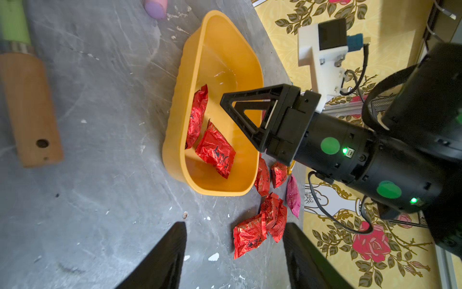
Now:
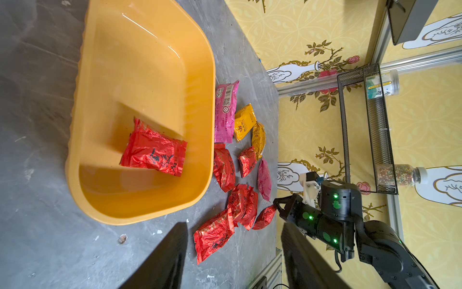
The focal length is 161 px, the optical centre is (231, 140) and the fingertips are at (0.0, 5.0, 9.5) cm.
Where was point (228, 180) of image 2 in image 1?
[264, 186]
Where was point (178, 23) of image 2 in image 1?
[240, 52]
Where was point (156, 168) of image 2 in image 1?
[214, 163]
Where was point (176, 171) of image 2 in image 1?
[226, 172]
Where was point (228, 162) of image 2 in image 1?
[264, 170]
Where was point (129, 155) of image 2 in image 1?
[201, 146]
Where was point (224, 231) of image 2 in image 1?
[258, 233]
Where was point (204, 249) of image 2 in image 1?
[241, 246]
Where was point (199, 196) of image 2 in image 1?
[247, 189]
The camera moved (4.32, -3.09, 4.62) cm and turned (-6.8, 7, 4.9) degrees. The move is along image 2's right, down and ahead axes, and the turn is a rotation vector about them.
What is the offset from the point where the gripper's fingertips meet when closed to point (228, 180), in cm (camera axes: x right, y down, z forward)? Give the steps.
In image 1: (264, 186)
Lens distortion: small
With the camera's turn undone = (264, 186) rotated by (6.8, -7, -4.9) degrees = (246, 163)
Parallax in x = 246 − 228 = 18 px
Pixels from centre = 246 − 231 = 15 px
Depth = (focal length × move right − pixels from centre × move ahead) / parallax = (161 × 4.32 − 15 × 4.62) / 18 = (695.52 − 69.3) / 18 = 626.22 / 18 = 34.8 cm
Right of the camera ≈ -0.7 cm
Down from the camera ≈ 8.0 cm
From the fingertips = (right, down, depth) − fingertips = (-0.7, 8.0, 34.8) − (0.0, 5.0, 9.5) = (-0.7, 3.0, 25.3) cm
Would the fingertips close on that exact spot? no
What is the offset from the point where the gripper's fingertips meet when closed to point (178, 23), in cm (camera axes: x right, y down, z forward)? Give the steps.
In image 1: (240, 52)
Lens distortion: small
With the camera's turn undone = (240, 52) rotated by (6.8, -7, -4.9) degrees = (211, 25)
Parallax in x = 211 − 178 = 33 px
Pixels from centre = 211 − 231 = -20 px
Depth = (focal length × move right − pixels from centre × move ahead) / parallax = (161 × 4.32 − (-20) × 4.62) / 33 = (695.52 − (-92.4)) / 33 = 787.92 / 33 = 23.9 cm
Right of the camera ≈ -7.9 cm
Down from the camera ≈ -16.2 cm
From the fingertips = (right, down, depth) − fingertips = (-7.9, -16.2, 23.9) − (0.0, 5.0, 9.5) = (-7.9, -21.2, 14.4) cm
Would the fingertips close on that exact spot? no
